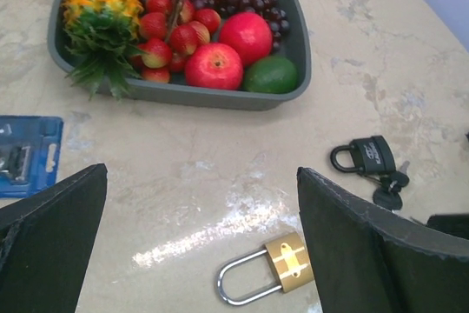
**Question:** Cropping slivers off the image's upper edge, which object is lost sooner, the brass padlock at 287,254 or the black padlock at 371,153? Format: JSON
**Answer:** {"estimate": "the black padlock"}

**Question:** Turn the image a quarter turn anticlockwise: which of the brass padlock at 287,254 or the black padlock at 371,153 is then nearer the right-hand edge? Format: JSON
**Answer:** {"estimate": "the brass padlock"}

**Question:** If someone pokes the right side of the brass padlock at 287,254 from the camera's perspective, does it slide closer or farther with respect to the black padlock at 371,153? Format: JSON
**Answer:** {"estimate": "farther"}

**Question:** Shifting the gripper to the camera's right: is that moving closer to the brass padlock at 287,254? Format: JSON
**Answer:** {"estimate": "yes"}

